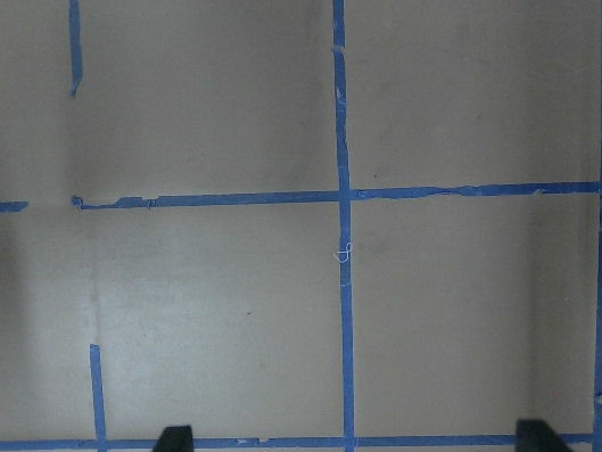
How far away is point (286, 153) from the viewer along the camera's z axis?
494 mm

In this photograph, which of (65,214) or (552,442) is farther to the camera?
(65,214)

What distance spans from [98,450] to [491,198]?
1.492 ft

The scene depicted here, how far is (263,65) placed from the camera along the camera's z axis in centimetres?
49.0

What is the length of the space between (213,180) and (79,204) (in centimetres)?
13.1

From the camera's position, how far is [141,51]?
1.624 feet

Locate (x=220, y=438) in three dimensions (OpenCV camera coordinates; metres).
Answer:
(-0.080, 0.210, 0.518)

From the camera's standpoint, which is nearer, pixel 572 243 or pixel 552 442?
pixel 552 442

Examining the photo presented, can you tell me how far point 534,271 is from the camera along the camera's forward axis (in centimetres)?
48.9

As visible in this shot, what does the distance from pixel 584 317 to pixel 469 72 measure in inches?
9.91

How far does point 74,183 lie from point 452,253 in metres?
0.36

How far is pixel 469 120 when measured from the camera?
19.00 inches

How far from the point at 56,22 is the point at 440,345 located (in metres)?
0.47

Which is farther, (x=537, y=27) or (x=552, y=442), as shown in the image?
(x=537, y=27)

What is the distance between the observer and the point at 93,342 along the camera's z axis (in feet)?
1.70

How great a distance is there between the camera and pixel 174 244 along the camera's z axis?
0.51m

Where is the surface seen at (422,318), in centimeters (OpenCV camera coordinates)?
(11.6, 8.8, 49.8)

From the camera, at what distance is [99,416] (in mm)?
523

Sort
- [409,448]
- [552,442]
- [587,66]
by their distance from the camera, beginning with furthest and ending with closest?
[409,448]
[587,66]
[552,442]

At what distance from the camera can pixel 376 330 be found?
0.50 m

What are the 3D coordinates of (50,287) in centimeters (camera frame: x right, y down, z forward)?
(-24.3, 6.0, 51.6)

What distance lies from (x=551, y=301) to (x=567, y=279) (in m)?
0.03

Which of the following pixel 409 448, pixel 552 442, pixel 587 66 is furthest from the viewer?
pixel 409 448
